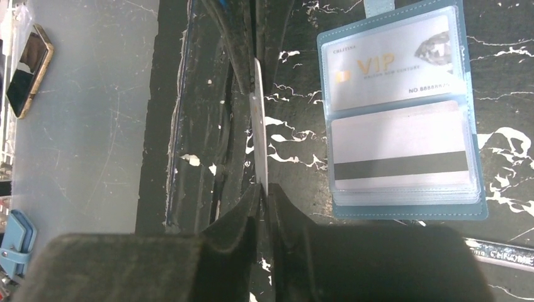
Input: closer to the fingers: the card holder located at (405, 170) or the pale credit card located at (390, 65)
Output: the card holder
